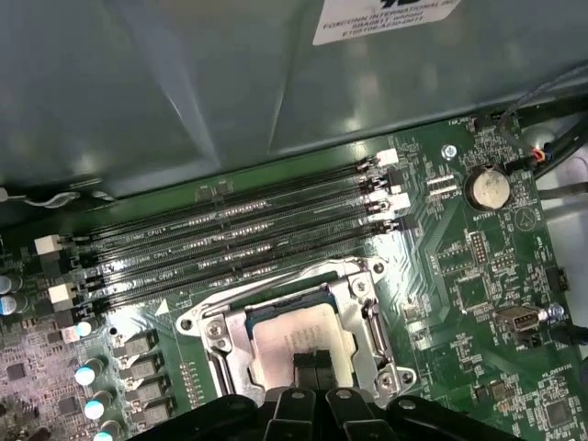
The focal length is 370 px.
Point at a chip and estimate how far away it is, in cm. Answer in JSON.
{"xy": [558, 411], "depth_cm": 18.8}
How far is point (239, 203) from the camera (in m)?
0.170
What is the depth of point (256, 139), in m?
0.134
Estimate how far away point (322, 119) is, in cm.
13.3
